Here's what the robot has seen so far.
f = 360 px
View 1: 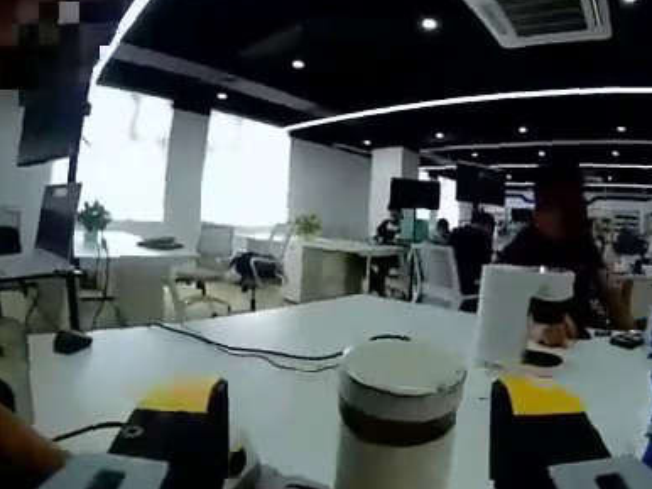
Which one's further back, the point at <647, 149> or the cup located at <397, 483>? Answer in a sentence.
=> Between the point at <647, 149> and the cup located at <397, 483>, the one lying at greater depth is the point at <647, 149>.
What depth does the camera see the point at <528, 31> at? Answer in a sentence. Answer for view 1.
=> The camera depth at the point at <528, 31> is 2.13 meters.
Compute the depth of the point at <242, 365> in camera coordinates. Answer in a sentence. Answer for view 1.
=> The z-distance from the camera to the point at <242, 365> is 0.66 meters.
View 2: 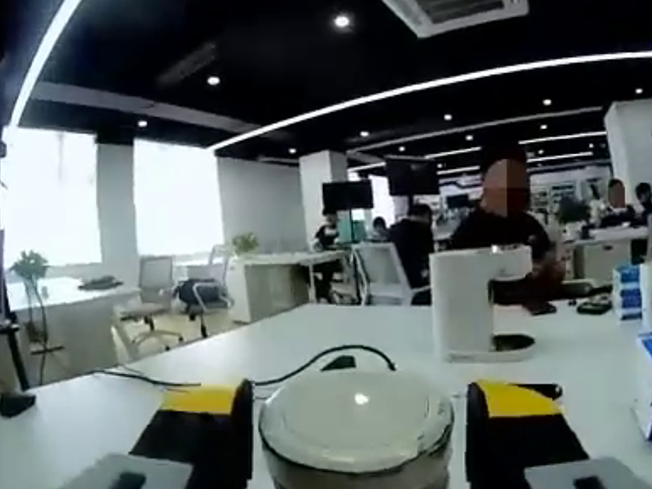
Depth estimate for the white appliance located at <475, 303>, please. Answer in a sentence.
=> Relative to the camera, the white appliance located at <475, 303> sits at a depth of 0.64 meters.
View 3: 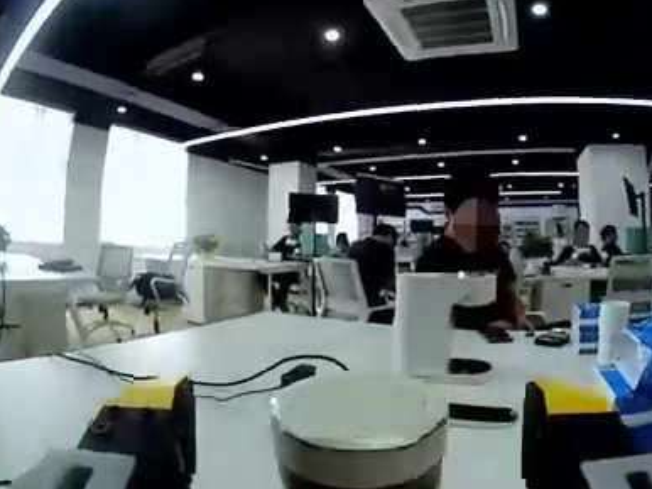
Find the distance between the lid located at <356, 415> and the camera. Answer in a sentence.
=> The distance between the lens and the lid located at <356, 415> is 0.10 meters.
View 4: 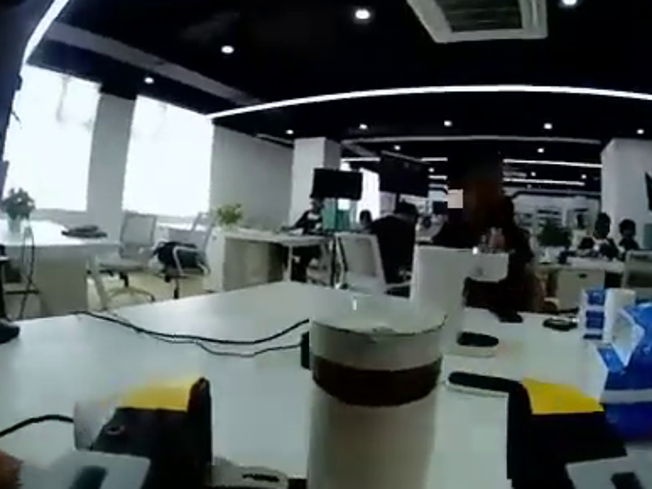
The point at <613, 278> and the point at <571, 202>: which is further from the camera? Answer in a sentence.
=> Between the point at <571, 202> and the point at <613, 278>, the one that lies farther from the camera is the point at <571, 202>.
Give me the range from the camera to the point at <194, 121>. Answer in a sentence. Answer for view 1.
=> The z-distance from the camera to the point at <194, 121> is 5.04 meters.
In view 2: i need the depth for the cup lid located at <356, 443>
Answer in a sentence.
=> The camera depth at the cup lid located at <356, 443> is 0.08 meters.
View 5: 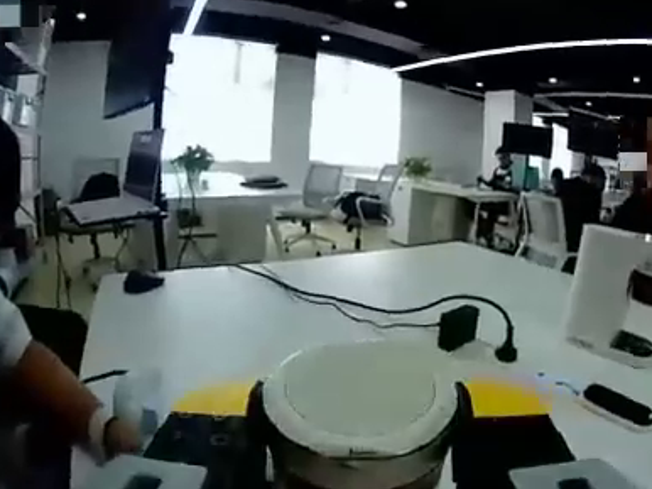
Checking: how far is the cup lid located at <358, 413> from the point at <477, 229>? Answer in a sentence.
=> As the crow flies, the cup lid located at <358, 413> to the point at <477, 229> is 4.28 meters.
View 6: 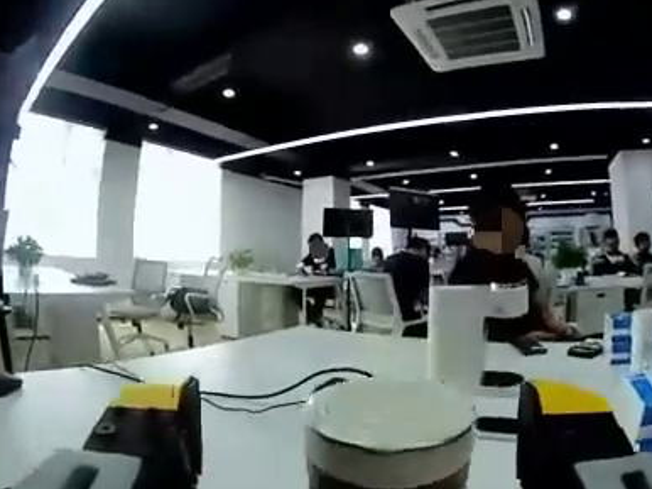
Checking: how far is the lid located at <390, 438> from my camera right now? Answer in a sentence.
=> The camera depth at the lid located at <390, 438> is 0.09 meters.
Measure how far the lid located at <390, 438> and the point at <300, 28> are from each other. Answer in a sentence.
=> The vector from the lid located at <390, 438> to the point at <300, 28> has a length of 3.34 meters.
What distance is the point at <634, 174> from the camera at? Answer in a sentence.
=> Looking through the camera, the point at <634, 174> is about 3.97 meters away.
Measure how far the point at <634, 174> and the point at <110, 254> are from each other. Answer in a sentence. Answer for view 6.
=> The distance of the point at <634, 174> from the point at <110, 254> is about 8.02 meters.
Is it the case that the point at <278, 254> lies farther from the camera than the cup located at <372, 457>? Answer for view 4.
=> Yes
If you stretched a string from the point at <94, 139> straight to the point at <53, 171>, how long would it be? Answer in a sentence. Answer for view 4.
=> The distance of the point at <94, 139> from the point at <53, 171> is about 0.79 meters.
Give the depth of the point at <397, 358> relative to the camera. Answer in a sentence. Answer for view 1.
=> From where the picture was taken, the point at <397, 358> is about 0.16 meters away.
